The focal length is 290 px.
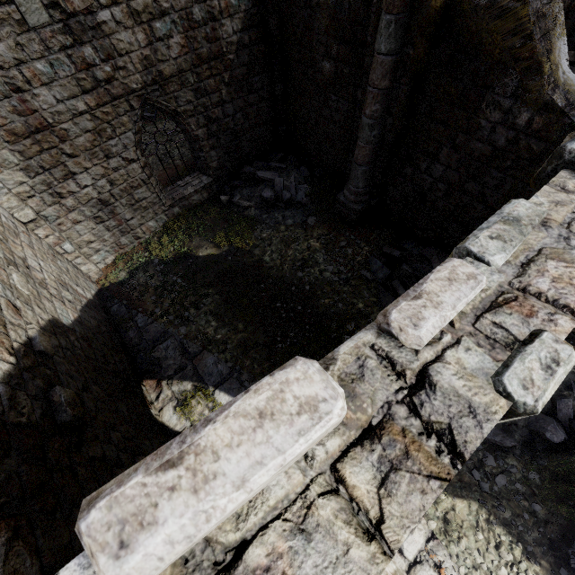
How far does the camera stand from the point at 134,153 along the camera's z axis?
8.62 metres

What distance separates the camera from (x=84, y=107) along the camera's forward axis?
7.11 metres

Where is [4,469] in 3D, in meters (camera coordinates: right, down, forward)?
(-2.57, 1.65, 2.61)

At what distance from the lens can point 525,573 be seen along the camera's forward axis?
566 centimetres

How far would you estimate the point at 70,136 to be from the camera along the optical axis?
736cm

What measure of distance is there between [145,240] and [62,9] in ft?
20.5

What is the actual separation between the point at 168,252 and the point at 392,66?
8.46 meters

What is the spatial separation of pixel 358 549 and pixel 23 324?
5687 mm

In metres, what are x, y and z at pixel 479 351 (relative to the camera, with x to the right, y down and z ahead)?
(0.96, 0.32, 1.44)

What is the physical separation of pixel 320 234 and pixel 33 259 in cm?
796

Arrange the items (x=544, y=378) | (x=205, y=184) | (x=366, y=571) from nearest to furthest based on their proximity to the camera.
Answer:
(x=366, y=571) → (x=544, y=378) → (x=205, y=184)

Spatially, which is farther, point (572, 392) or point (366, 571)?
point (572, 392)

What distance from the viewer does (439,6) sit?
523 centimetres

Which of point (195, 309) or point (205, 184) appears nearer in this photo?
point (195, 309)

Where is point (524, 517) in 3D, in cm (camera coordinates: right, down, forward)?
(497, 482, 604)

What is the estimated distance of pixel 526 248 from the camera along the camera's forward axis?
1.76m

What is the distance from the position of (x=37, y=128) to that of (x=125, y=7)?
3.41 metres

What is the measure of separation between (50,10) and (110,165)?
333 centimetres

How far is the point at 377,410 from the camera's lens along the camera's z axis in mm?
1338

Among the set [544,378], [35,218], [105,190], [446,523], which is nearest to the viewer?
[544,378]

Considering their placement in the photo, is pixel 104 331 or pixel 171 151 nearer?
pixel 104 331

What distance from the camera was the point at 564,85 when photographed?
5.00 metres

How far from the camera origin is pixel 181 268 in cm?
997
